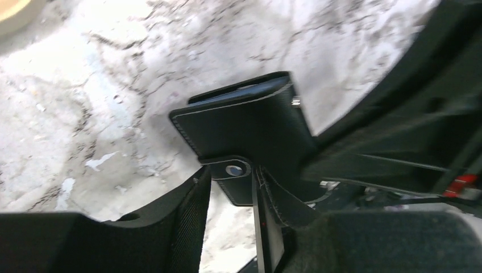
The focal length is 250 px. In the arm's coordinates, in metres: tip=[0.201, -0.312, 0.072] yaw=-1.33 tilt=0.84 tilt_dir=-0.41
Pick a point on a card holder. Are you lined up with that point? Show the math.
Card holder: pixel (241, 126)
Spot straight below the gripper: (216, 162)
Gap right in the image ~ 0.005 m
Gap up in the image ~ 0.026 m
Image right, in the arm's axes = (cos(yaw), sin(yaw)) = (cos(-1.33), sin(-1.33)) = (0.238, -0.971)
Image up, in the arm's axes = (-sin(yaw), cos(yaw)) = (0.971, 0.238)
Move = gap right * image right + gap up * image up = 0.005 * (0.238, -0.971) + 0.026 * (0.971, 0.238) = (0.026, 0.001) m
Goal = tip + move = (0.201, -0.312) + (0.026, 0.001) = (0.227, -0.311) m
Length of the move = sqrt(0.026**2 + 0.001**2) = 0.026 m
Lined up (within 0.02 m)? 0.026 >= 0.02, so no
